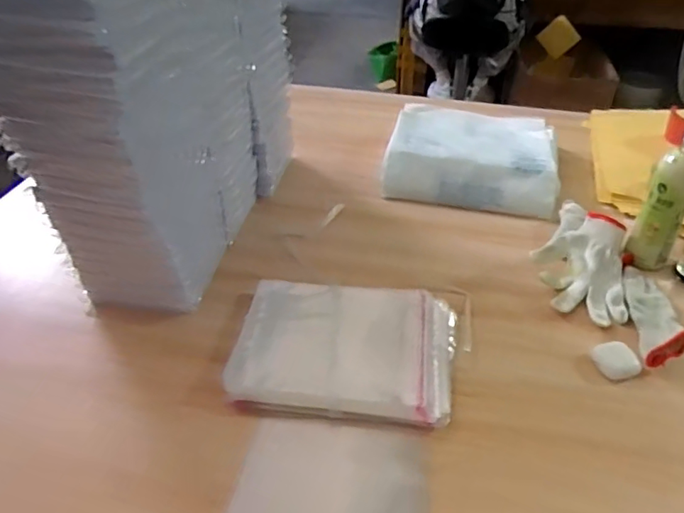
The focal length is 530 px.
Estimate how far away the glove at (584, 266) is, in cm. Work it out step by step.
Opposite edges: (596, 211), (596, 325)
Physical size ~ 17.1 cm
Size in pixels = 325 - 211 = 114 px
Distance from the camera = focal length * physical size / size in pixels = 530 * 17.1 / 114 = 79.5 cm
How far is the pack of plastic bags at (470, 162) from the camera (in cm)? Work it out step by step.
Opposite edges: (384, 150), (558, 174)
Physical size ~ 33.6 cm
Size in pixels = sqrt((558 - 384)**2 + (174 - 150)**2) = 176 px
Distance from the camera = focal length * physical size / size in pixels = 530 * 33.6 / 176 = 101.2 cm
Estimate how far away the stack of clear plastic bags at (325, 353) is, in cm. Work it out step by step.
Opposite edges: (229, 356), (452, 371)
Physical size ~ 27.7 cm
Size in pixels = sqrt((452 - 229)**2 + (371 - 356)**2) = 224 px
Distance from the camera = focal length * physical size / size in pixels = 530 * 27.7 / 224 = 65.5 cm
